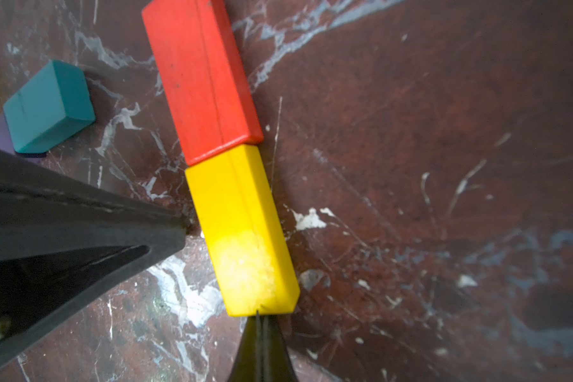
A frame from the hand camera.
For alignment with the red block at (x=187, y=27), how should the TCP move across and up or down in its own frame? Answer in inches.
The gripper should go 1.1 inches left and 4.0 inches up.
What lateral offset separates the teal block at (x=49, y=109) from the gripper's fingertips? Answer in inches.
4.5 inches left or so.
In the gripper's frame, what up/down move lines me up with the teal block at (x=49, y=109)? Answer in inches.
Shift 2.9 inches up.
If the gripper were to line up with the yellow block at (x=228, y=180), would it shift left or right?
That's left.
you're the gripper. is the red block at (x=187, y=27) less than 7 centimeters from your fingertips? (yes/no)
No.
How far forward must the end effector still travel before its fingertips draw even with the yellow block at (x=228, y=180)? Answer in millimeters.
10 millimeters forward.
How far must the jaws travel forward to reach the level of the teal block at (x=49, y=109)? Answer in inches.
2.3 inches more.
